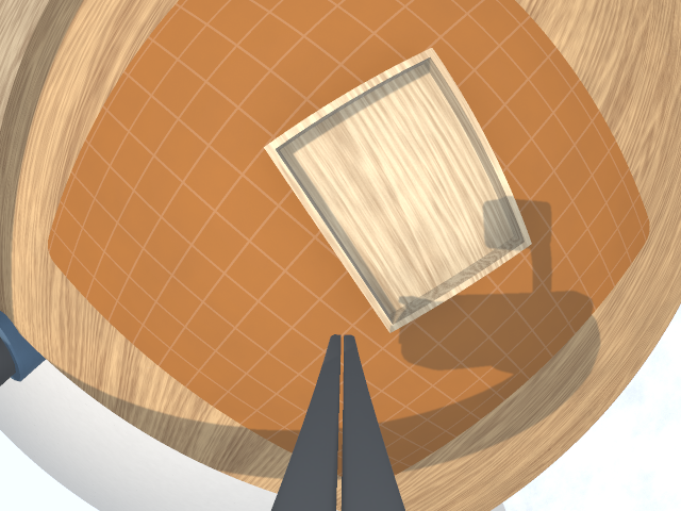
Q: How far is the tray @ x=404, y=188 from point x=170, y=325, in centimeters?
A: ~18 centimeters
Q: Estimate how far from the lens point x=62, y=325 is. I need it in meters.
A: It's about 0.20 meters away.
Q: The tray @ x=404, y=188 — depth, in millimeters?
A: That's 162 millimeters.
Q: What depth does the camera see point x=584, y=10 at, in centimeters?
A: The camera is 12 centimeters from point x=584, y=10.
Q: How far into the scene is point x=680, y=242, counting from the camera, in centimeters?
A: Somewhere near 18 centimeters.
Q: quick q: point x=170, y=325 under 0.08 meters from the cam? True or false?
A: false
